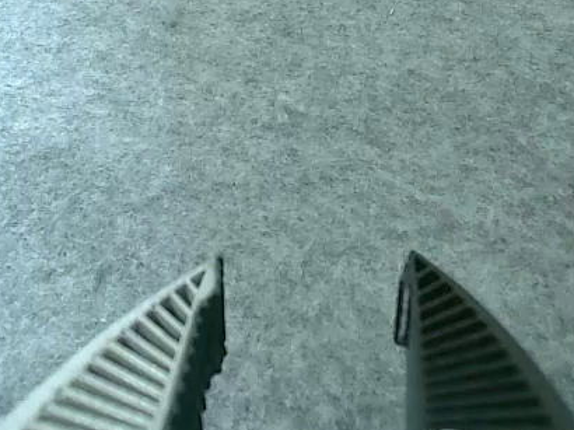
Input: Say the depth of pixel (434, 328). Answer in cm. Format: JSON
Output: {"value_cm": 11.2}
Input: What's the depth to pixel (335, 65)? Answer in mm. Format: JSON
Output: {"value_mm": 269}
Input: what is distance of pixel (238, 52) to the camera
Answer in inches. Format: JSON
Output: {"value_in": 10.8}
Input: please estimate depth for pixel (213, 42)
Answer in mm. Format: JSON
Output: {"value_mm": 277}
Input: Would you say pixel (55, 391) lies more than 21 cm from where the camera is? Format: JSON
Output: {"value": false}
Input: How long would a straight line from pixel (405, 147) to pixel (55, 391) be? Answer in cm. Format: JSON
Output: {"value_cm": 18.3}
